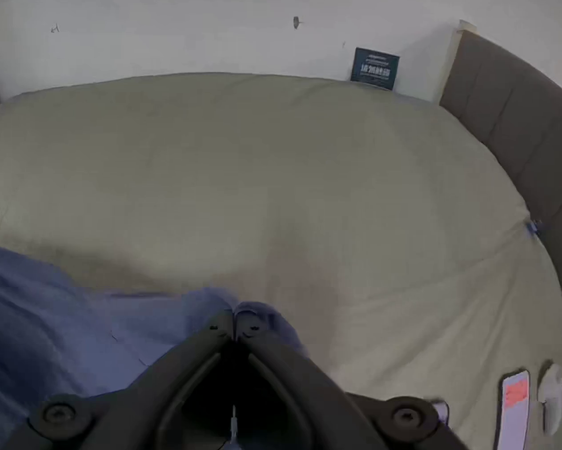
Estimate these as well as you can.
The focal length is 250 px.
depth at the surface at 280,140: 48.3 centimetres
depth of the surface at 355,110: 61.0 centimetres
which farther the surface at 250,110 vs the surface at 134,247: the surface at 250,110
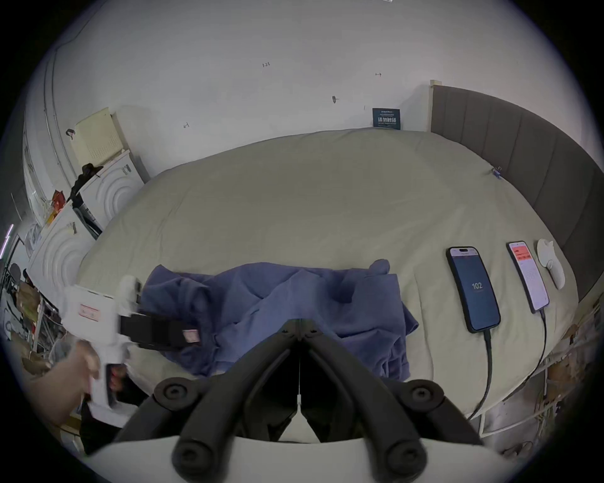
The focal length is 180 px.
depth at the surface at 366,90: 71.4 centimetres
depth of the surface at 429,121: 72.3 centimetres
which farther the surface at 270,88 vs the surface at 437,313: the surface at 270,88
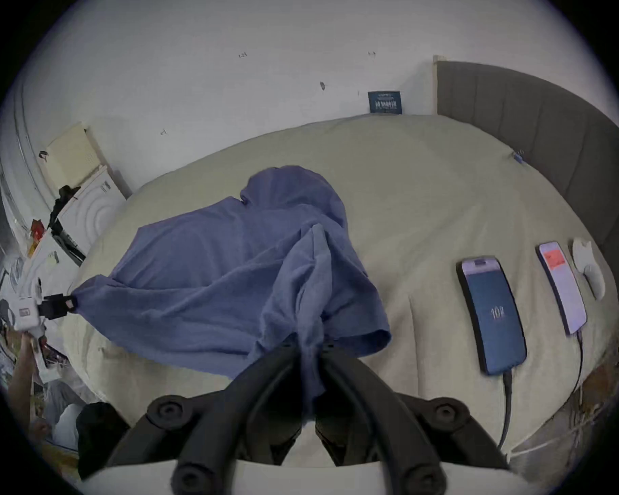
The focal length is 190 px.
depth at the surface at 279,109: 80.8 centimetres
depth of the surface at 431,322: 16.8 centimetres
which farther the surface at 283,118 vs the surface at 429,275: the surface at 283,118
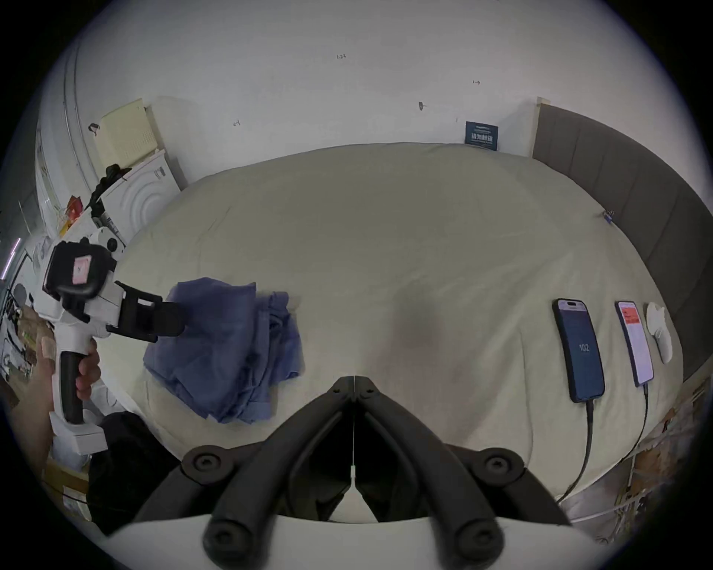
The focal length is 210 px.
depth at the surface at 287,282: 29.3 centimetres
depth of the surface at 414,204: 39.3 centimetres
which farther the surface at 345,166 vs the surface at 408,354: the surface at 345,166
